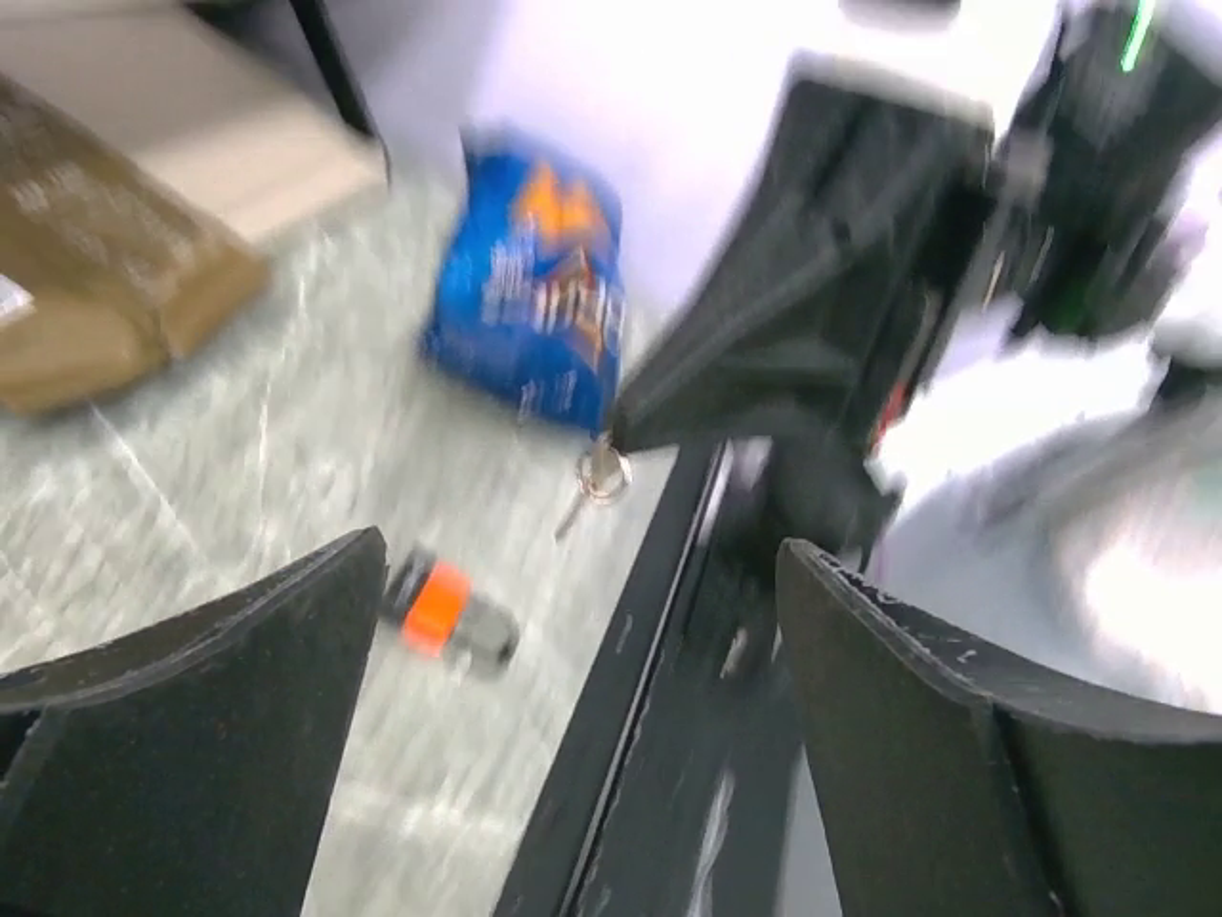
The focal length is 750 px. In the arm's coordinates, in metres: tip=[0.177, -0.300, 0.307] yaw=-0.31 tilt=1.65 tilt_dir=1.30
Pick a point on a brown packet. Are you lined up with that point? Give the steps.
Brown packet: at (121, 281)
Spot straight below the gripper: (311, 899)
Error right in the image: about -0.200 m
Error up in the image: about 0.280 m
Image right, in the arm's axes = (cos(yaw), sin(yaw)) = (cos(-0.31), sin(-0.31)) = (0.952, -0.305)
Image up, in the arm's axes = (-sin(yaw), cos(yaw)) = (0.305, 0.952)
Move = error right * image right + error up * image up = -0.200 * (0.952, -0.305) + 0.280 * (0.305, 0.952) = (-0.105, 0.328) m
Goal = tip + move = (0.177, -0.300) + (-0.105, 0.328) = (0.072, 0.028) m
Length of the move = sqrt((-0.105)^2 + 0.328^2) = 0.344 m
Lined up (within 0.02 m)? 0.344 >= 0.02, so no
